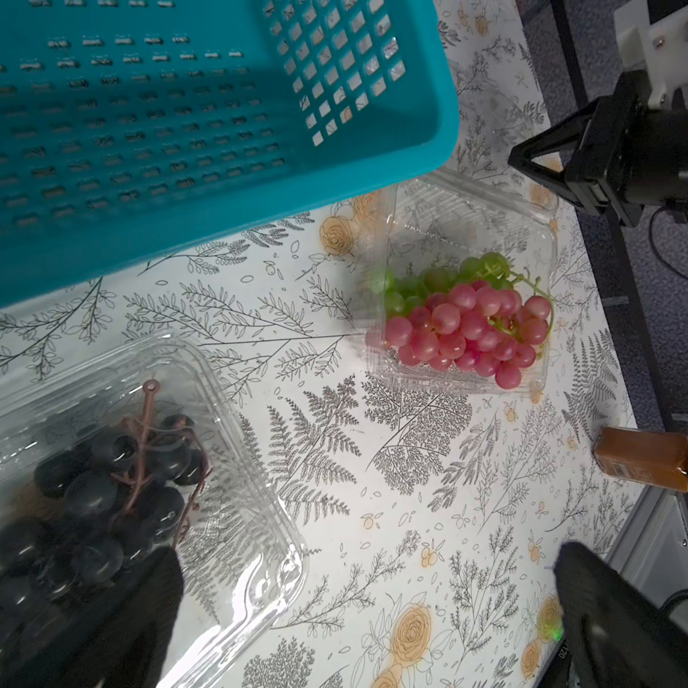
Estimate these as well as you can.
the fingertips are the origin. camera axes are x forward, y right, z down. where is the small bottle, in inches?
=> (11.3, 12.1, 2.4)
